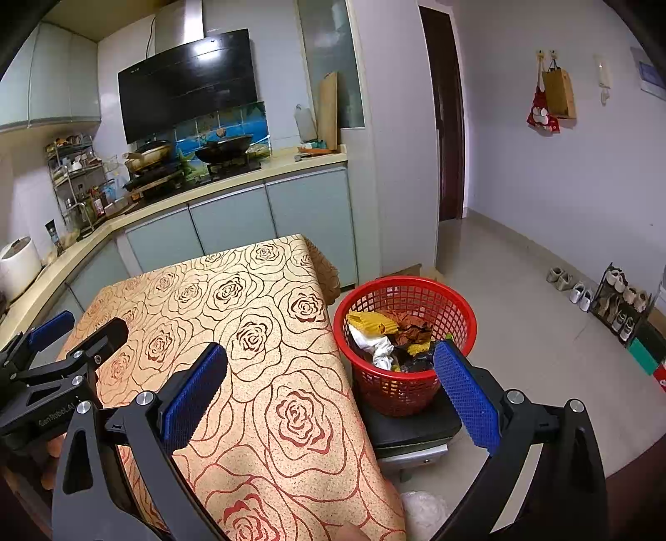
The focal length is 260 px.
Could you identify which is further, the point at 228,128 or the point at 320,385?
the point at 228,128

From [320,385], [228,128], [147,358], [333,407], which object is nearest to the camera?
[333,407]

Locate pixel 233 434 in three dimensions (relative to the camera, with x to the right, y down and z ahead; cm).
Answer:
(-10.5, 17.3, 22.2)

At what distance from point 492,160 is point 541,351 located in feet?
5.187

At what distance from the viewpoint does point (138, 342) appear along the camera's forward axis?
35.4 centimetres

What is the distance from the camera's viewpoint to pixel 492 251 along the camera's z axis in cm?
165.1

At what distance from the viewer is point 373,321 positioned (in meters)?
0.375

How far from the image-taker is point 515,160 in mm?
1456

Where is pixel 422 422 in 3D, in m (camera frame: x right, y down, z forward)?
(0.160, 0.260, 0.372)

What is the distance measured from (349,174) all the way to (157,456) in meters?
1.213

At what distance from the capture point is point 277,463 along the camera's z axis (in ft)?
0.637

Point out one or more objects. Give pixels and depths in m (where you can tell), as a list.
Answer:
- red basket (454, 300): 0.374 m
- dark stool (410, 429): 0.366 m
- trash (391, 339)

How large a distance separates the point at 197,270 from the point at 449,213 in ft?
7.396

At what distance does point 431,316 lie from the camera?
42.8 cm

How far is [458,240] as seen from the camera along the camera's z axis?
6.108 feet

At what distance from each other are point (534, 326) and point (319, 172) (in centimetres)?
135.6

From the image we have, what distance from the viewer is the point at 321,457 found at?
0.198 metres

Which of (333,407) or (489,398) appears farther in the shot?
(333,407)
